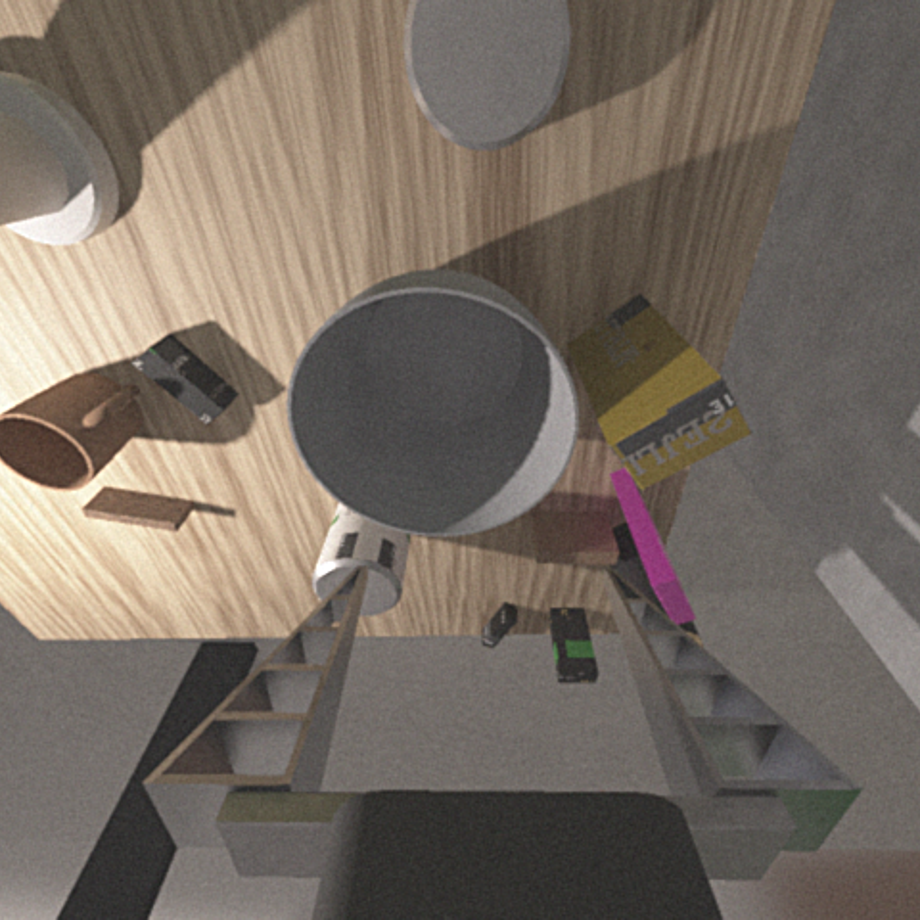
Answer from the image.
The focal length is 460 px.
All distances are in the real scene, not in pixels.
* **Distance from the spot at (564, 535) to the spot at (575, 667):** 16.8 centimeters
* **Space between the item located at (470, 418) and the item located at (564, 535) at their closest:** 10.7 centimeters
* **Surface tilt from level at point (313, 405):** 83°
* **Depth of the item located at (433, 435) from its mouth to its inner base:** 11.0 centimeters
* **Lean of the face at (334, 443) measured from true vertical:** 7°
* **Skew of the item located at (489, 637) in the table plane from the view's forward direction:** 22°
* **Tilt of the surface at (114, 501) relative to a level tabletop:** 90°
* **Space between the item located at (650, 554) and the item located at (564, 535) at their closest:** 2.1 centimeters
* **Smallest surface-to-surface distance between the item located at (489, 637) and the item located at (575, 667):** 4.1 centimeters
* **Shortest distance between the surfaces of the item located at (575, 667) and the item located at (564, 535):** 14.4 centimeters
